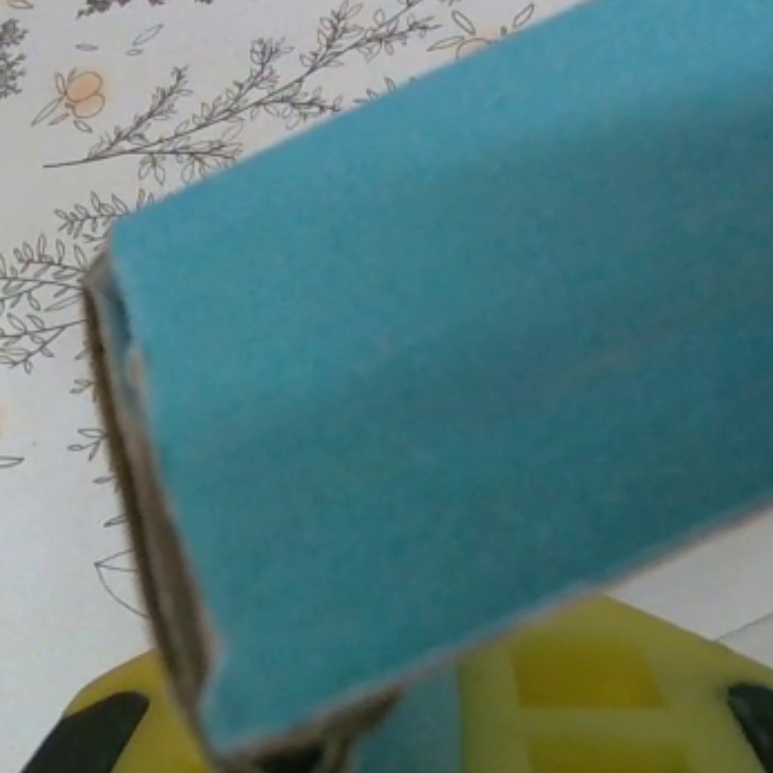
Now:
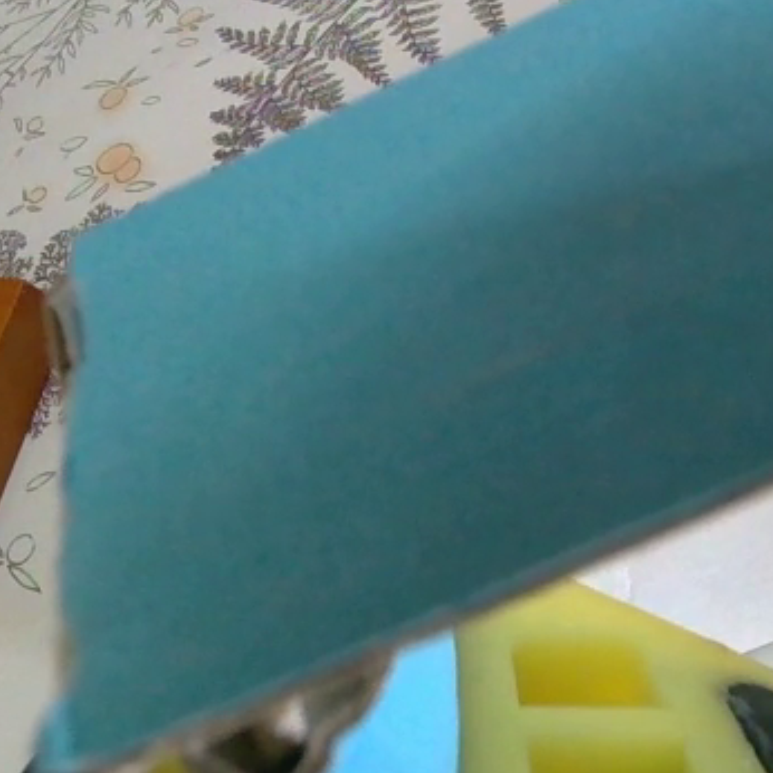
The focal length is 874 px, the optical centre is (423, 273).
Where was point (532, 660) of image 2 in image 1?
moved
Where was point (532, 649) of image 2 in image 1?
moved
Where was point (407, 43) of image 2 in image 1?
out of view
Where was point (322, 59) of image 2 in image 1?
out of view
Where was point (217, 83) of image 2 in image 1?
out of view
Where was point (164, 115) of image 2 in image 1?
out of view
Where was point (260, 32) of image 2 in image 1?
out of view
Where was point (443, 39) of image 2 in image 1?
out of view
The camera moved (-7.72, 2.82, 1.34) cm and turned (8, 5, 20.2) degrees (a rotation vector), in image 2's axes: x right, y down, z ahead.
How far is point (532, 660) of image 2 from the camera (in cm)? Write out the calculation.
In image 1: it moved, so can't triangulate
Depth ≈ 7.1 cm
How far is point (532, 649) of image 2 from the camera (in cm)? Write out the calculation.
In image 1: it moved, so can't triangulate
Depth ≈ 7.1 cm
